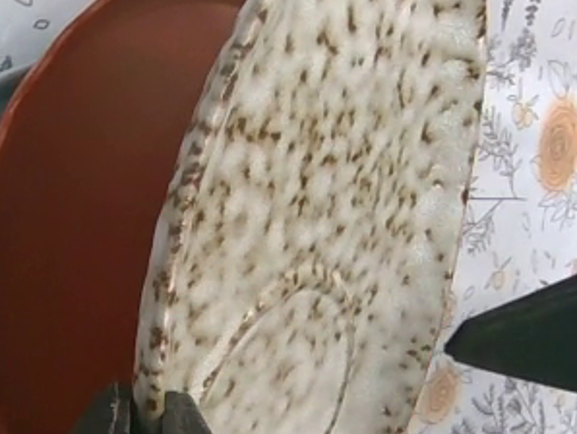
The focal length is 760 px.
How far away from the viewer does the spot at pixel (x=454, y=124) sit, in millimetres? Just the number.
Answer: 199
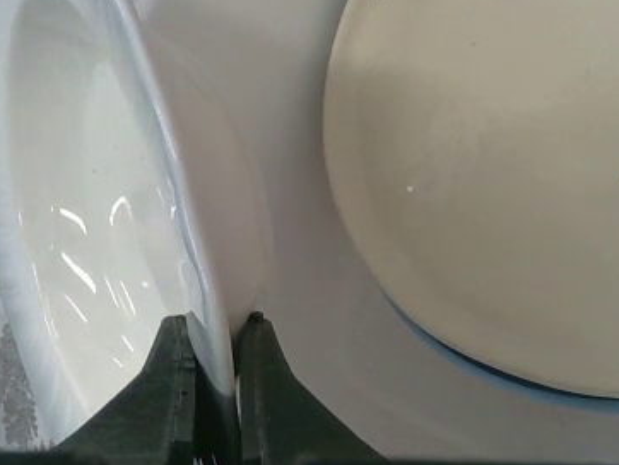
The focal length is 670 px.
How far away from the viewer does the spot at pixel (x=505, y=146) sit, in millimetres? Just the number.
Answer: 217
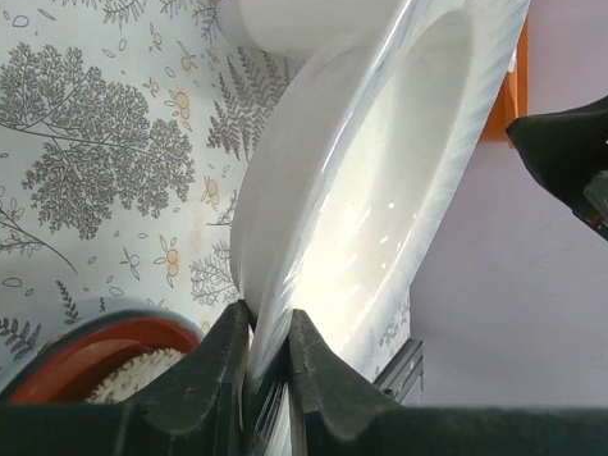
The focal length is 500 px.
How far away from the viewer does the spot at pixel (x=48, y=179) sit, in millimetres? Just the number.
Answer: 221
